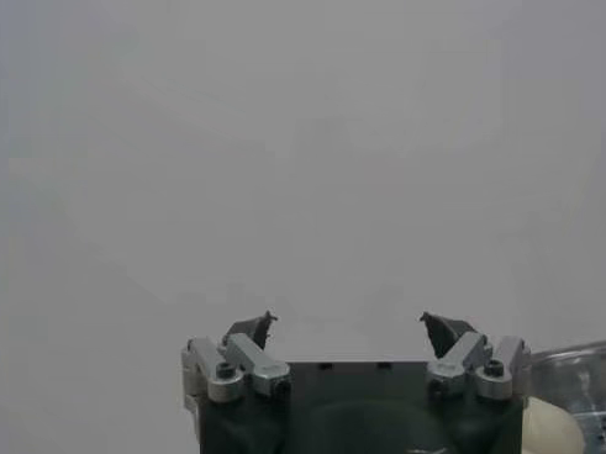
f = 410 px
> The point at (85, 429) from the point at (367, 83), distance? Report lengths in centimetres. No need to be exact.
69 centimetres.
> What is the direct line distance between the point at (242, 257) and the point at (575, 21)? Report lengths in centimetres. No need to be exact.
63 centimetres.
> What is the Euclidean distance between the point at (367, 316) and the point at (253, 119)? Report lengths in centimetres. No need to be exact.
35 centimetres.
